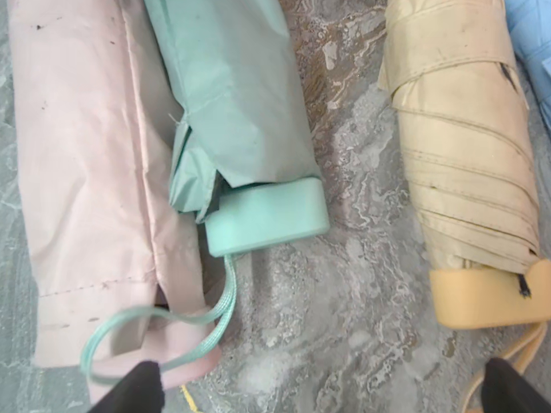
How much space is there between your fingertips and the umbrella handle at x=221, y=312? 8.4 centimeters
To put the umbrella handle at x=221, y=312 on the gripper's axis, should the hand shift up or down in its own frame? down
